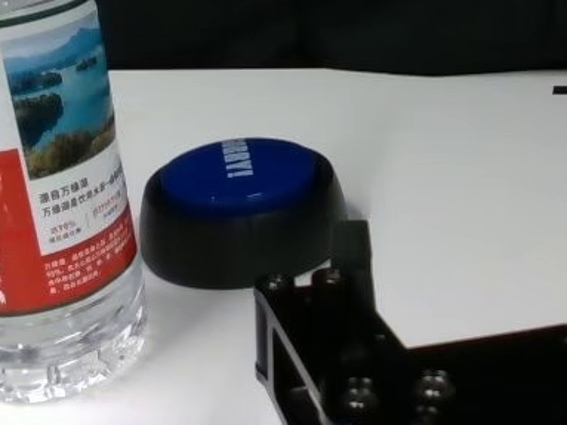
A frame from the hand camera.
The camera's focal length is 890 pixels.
- Edge to edge, how wide is the button?
- about 3 in
